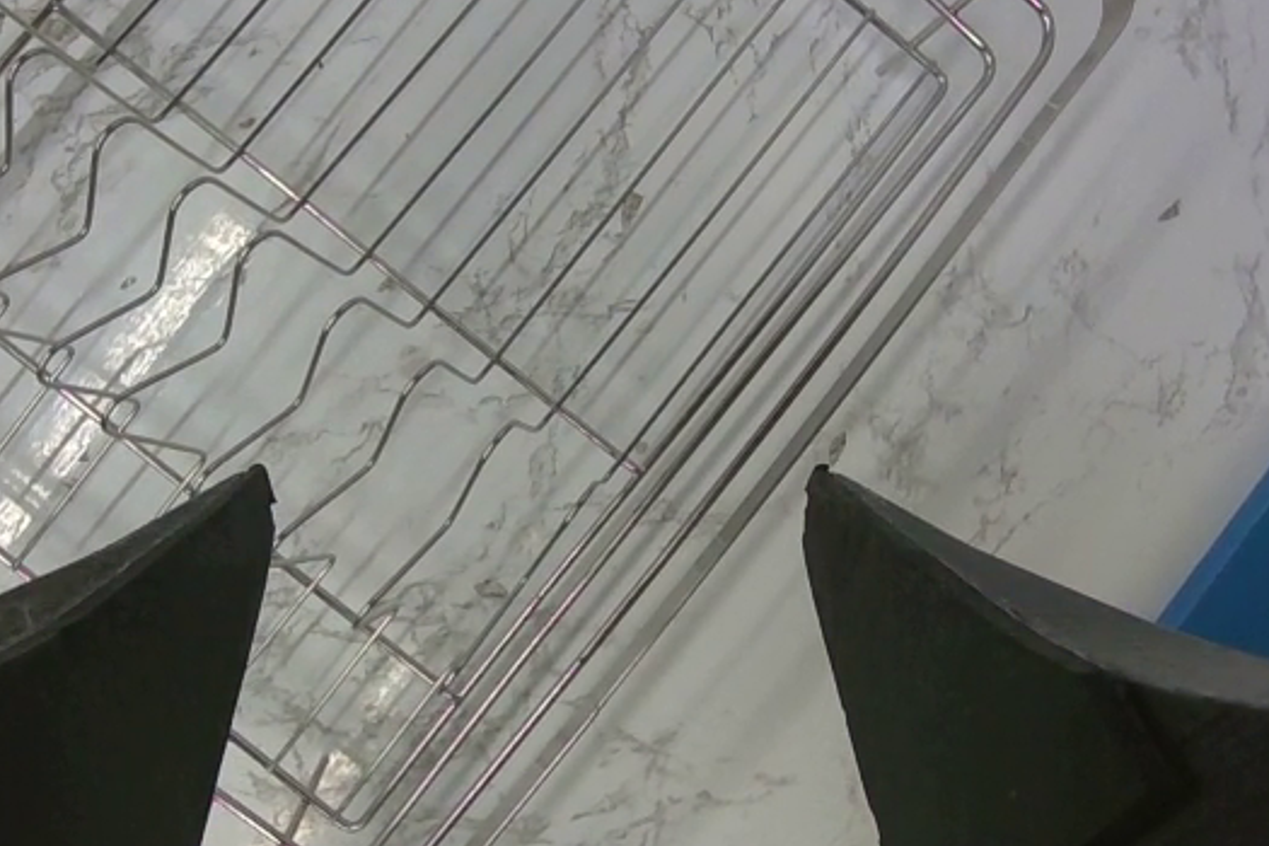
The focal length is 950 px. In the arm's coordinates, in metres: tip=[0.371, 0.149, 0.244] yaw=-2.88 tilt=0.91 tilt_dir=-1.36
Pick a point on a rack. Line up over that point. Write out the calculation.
Rack: at (479, 160)
Going straight down, the gripper lands at: (502, 444)
Gap right in the image ≈ -0.008 m
Gap up in the image ≈ 0.113 m
Image right, in the arm's axes = (cos(yaw), sin(yaw)) = (cos(-2.88), sin(-2.88)) = (-0.966, -0.259)
Image up, in the arm's axes = (-sin(yaw), cos(yaw)) = (0.259, -0.966)
Move = gap right × image right + gap up × image up = -0.008 × (-0.966, -0.259) + 0.113 × (0.259, -0.966) = (0.037, -0.107) m
Target = tip + move = (0.371, 0.149) + (0.037, -0.107) = (0.408, 0.042) m
Length of the move = √(0.037² + (-0.107)²) = 0.113 m
Lined up already (within 0.02 m)? 0.113 ≥ 0.02, so no
